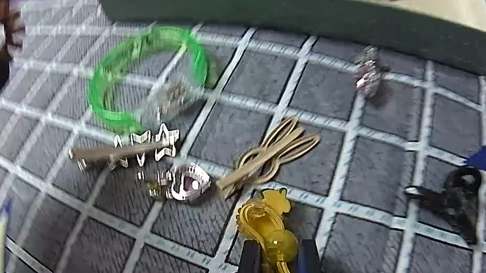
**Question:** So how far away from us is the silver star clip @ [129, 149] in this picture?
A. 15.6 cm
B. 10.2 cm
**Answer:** A

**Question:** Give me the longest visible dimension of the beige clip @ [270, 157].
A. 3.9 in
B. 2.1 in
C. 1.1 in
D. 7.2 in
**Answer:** B

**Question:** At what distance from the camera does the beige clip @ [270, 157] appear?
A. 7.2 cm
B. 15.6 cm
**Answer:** B

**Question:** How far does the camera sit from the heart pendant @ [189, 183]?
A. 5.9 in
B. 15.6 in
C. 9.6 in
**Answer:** A

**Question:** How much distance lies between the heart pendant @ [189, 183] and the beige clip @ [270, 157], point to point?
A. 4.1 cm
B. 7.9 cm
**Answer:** A

